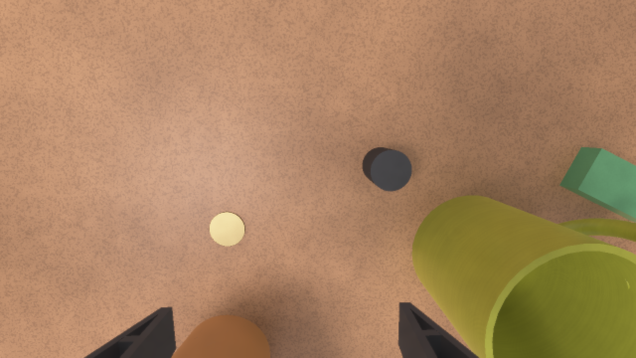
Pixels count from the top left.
Input: Check whether the distance from the camera to the coin at (227, 229) is below 110mm.
Output: no
Input: Find the real distance, not the image one, between the coin at (227, 229) and the block at (603, 181). Answer in mm.
Output: 240mm
Input: The cap at (387, 168) is how far from the camera? Answer in mm.
Output: 189mm
Input: 400mm — is the block at (603, 181) closer than that to the camera?
Output: yes
